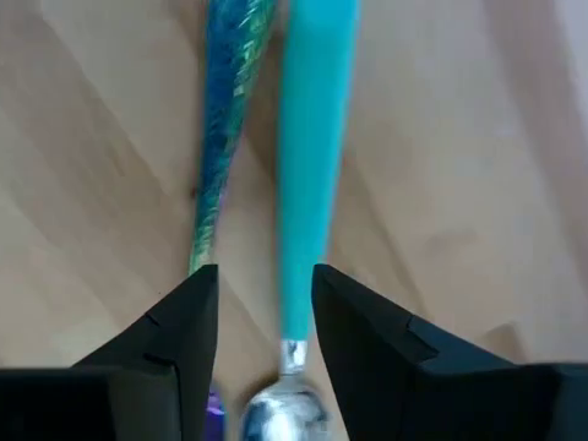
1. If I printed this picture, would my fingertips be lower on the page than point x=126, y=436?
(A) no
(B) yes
(A) no
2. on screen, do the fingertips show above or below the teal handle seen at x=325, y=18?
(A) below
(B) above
(A) below
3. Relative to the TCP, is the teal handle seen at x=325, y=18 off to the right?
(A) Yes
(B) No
(A) Yes
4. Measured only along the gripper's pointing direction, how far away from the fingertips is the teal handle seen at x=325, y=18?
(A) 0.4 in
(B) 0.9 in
(B) 0.9 in
